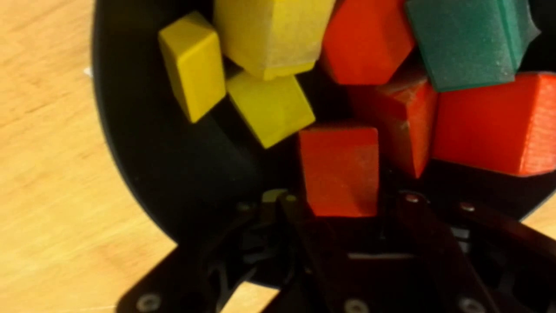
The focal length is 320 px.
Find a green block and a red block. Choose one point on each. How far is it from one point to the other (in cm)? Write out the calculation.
Green block: at (464, 44), depth ~ 10.4 cm
Red block: at (339, 171), depth ~ 13.6 cm
Difference across the image ~ 5.5 cm
Depth difference = 13.6 - 10.4 = 3.2 cm
Distance = sqrt(difference across the image**2 + depth difference**2) = sqrt(5.5**2 + 3.2**2) = 6.4 cm
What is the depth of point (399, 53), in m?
0.116
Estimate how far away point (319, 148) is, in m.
0.135
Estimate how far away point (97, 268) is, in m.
0.207
